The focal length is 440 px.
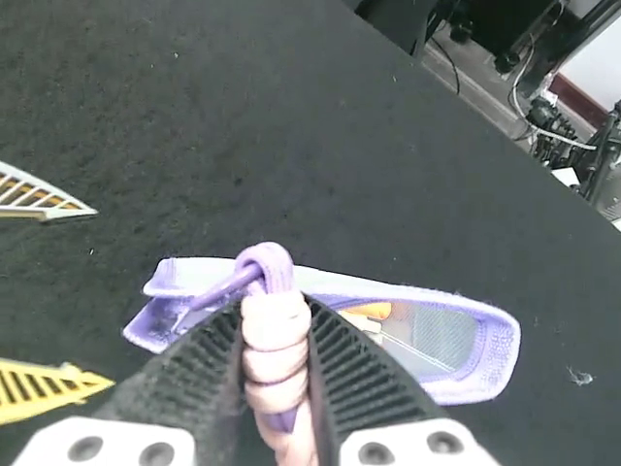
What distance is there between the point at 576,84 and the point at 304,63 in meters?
1.620

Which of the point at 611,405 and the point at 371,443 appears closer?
the point at 371,443

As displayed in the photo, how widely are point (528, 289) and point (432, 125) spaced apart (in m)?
0.173

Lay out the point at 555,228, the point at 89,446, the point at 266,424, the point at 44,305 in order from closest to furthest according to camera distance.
the point at 89,446 < the point at 266,424 < the point at 44,305 < the point at 555,228

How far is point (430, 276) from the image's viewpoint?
1.218 feet

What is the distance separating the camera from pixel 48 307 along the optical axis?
0.294m

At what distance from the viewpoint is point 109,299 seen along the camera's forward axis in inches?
12.01

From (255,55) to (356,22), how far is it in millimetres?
118

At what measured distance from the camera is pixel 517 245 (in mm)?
404

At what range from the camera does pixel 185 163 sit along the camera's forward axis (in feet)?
1.153

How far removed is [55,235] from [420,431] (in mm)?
304

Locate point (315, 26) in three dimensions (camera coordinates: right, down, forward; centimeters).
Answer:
(1.1, -19.4, 42.9)

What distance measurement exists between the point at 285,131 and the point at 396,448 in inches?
12.93

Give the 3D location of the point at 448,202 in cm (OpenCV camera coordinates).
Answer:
(13.0, -2.2, 39.9)

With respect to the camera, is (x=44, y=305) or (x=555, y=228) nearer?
(x=44, y=305)

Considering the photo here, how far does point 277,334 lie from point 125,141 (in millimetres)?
284

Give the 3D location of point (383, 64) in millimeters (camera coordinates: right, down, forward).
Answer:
(78, -160, 434)

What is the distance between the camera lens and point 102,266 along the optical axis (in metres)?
0.311

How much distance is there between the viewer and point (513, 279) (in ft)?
1.282

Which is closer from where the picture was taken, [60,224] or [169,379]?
[169,379]

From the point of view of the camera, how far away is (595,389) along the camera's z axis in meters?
0.375

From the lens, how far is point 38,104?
0.334 meters

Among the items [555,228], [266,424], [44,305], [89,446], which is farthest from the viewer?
[555,228]
